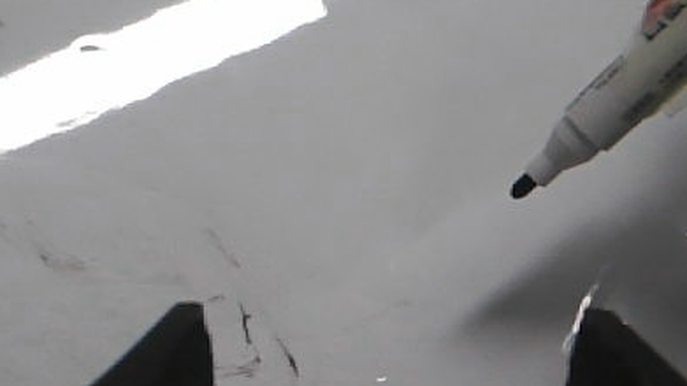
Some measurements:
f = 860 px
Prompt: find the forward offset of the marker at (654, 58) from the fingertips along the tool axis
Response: 100mm.

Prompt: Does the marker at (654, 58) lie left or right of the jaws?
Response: Right.

